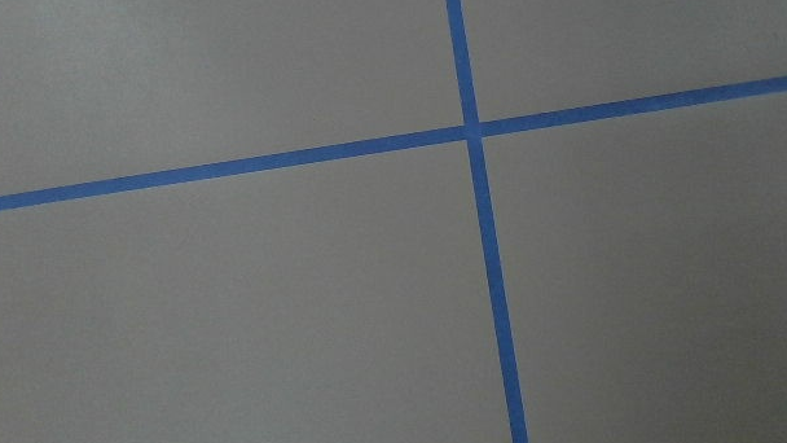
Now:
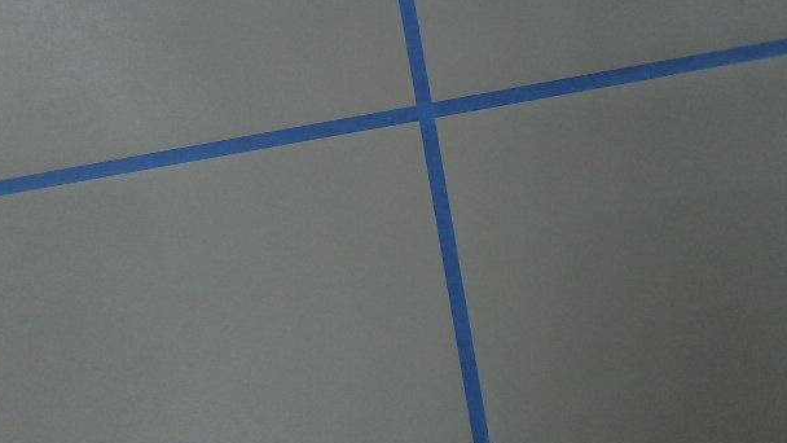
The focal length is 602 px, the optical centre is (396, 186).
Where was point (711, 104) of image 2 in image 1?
[745, 131]
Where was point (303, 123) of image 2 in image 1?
[356, 139]
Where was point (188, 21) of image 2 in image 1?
[250, 41]
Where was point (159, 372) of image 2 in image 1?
[211, 373]
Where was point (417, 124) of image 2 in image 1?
[464, 143]
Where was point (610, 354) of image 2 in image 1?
[646, 368]
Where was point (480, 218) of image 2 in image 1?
[523, 233]
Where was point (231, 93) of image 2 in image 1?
[288, 109]
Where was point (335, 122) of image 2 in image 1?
[386, 139]
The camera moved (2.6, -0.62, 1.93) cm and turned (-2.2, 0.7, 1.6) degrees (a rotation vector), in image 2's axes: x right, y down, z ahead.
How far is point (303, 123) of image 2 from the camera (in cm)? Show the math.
In image 1: (356, 139)
Lens distortion: small
With the camera's turn undone = (356, 139) rotated by (2.2, -0.7, -1.6) degrees = (347, 117)
Shift in x = 347 - 303 = 44 px
Pixels from centre = 347 - 396 = -49 px
Depth = (focal length × move right - pixels from centre × move ahead) / shift = (602 × 2.6 - (-49) × 1.93) / 44 = (1565.2 - (-94.57)) / 44 = 1659.77 / 44 = 37.7 cm
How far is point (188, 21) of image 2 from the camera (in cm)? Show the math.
In image 1: (250, 41)
Lens distortion: small
With the camera's turn undone = (250, 41) rotated by (2.2, -0.7, -1.6) degrees = (236, 20)
Shift in x = 236 - 188 = 48 px
Pixels from centre = 236 - 396 = -160 px
Depth = (focal length × move right - pixels from centre × move ahead) / shift = (602 × 2.6 - (-160) × 1.93) / 48 = (1565.2 - (-308.8)) / 48 = 1874 / 48 = 39.0 cm
